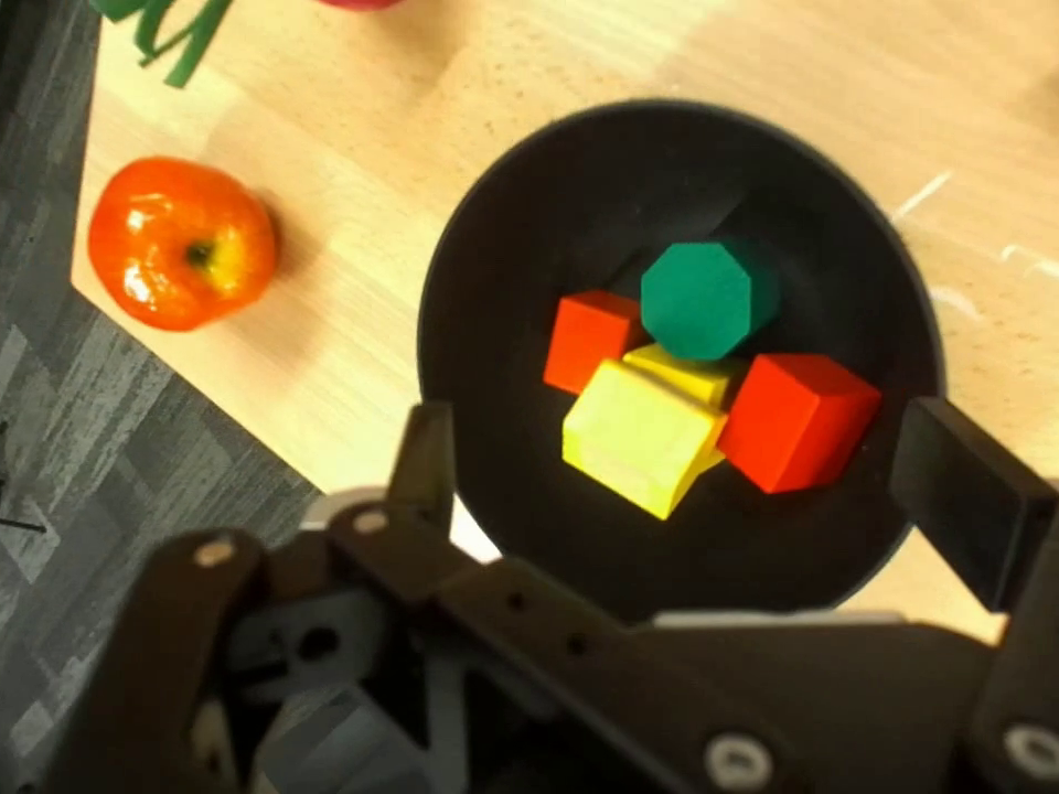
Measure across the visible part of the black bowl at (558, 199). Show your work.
True span: about 16.7 cm
Edge pixels: (418, 373), (940, 342)
Span in the image = sqrt((940 - 418)^2 + (373 - 342)^2) = 523 px
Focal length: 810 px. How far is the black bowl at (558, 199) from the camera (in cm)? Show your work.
Depth = focal length * true span / span in the image = 810 * 16.7 / 523 = 25.9 cm
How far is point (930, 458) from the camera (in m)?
0.15
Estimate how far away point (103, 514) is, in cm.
217.2
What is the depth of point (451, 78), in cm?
32.4
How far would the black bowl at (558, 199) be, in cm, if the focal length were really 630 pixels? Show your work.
Depth = focal length * true span / span in the image = 630 * 16.7 / 523 = 20.1 cm
